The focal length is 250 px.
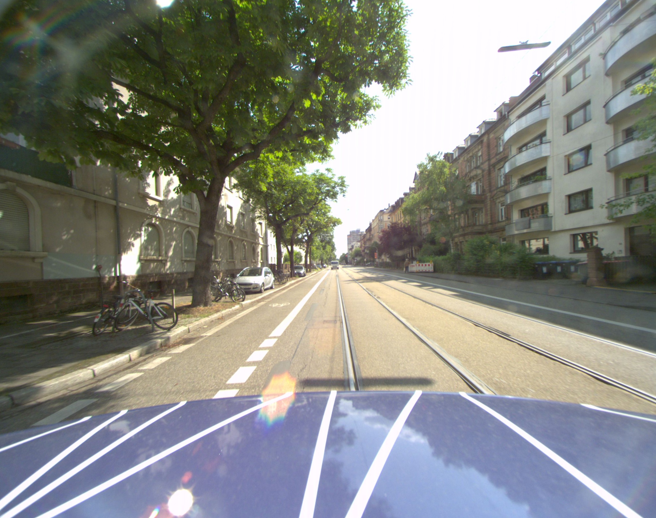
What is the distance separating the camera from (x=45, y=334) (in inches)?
246

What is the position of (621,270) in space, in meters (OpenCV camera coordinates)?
(12.98, 0.53, 10.74)

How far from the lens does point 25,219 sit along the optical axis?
754cm

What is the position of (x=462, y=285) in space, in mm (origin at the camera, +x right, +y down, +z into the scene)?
(8413, 1672, 15329)

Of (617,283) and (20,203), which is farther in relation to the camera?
(617,283)

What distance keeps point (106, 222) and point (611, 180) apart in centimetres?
2640

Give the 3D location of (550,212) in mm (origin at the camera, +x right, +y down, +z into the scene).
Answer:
(17347, -3636, 19215)

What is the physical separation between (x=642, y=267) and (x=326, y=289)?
588 inches

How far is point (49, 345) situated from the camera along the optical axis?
5.48m

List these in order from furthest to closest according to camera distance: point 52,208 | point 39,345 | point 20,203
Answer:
1. point 52,208
2. point 20,203
3. point 39,345

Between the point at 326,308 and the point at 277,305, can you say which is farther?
the point at 277,305

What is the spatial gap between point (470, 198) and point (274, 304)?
26831mm

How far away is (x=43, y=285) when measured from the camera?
7.76 meters

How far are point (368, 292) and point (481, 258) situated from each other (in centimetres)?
1156

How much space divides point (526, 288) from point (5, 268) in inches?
774

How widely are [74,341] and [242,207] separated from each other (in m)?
20.0

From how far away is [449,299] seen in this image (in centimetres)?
1016

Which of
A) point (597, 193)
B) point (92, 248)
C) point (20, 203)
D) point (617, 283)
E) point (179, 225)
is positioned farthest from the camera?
point (597, 193)

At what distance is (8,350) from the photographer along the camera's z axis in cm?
521

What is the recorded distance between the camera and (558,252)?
18.8 meters

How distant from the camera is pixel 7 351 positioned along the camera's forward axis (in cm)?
518

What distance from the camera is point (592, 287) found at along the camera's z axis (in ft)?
34.7

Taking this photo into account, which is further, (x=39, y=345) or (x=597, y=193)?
(x=597, y=193)
